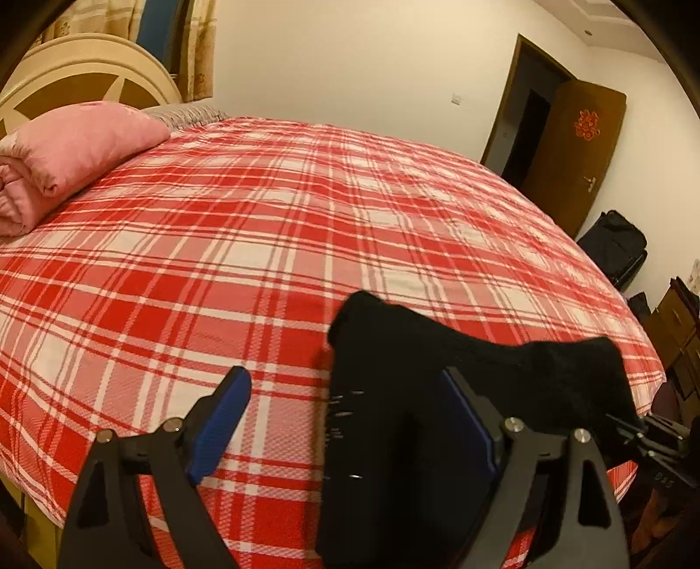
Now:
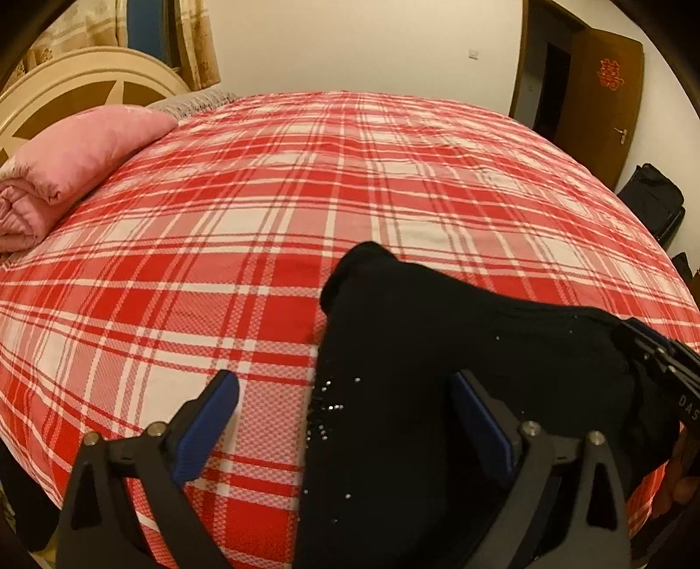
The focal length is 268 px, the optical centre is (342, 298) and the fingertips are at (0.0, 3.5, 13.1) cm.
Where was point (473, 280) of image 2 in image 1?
[444, 323]
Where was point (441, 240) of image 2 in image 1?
[418, 288]
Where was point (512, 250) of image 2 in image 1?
[476, 298]
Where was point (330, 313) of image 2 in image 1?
[336, 347]
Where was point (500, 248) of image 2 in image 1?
[466, 297]
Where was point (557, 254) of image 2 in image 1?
[514, 302]
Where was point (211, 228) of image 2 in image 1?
[222, 257]
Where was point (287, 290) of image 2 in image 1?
[299, 324]
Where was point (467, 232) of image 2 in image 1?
[439, 282]
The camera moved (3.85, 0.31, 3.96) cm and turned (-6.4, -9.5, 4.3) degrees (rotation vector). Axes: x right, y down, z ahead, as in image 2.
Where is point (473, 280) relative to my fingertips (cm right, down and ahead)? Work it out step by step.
Same point in image 1: (444, 323)
Lens distortion: too large to triangulate
Depth ~ 19.4 cm
Right of the camera ~ 10.4 cm
Down from the camera ~ -1.4 cm
From the fingertips = (right, down, depth) - fingertips = (10.4, -1.4, 19.4) - (0.0, 3.5, 13.1) = (10.4, -4.9, 6.3) cm
Between the fingers? no
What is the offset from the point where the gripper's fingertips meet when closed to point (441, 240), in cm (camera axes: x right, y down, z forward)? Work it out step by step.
Same point in image 1: (418, 288)
Lens distortion: too large to triangulate
Depth ~ 22.6 cm
Right of the camera ~ 9.0 cm
Down from the camera ~ -5.3 cm
From the fingertips = (right, down, depth) - fingertips = (9.0, -5.3, 22.6) - (0.0, 3.5, 13.1) = (9.0, -8.8, 9.5) cm
Between the fingers? no
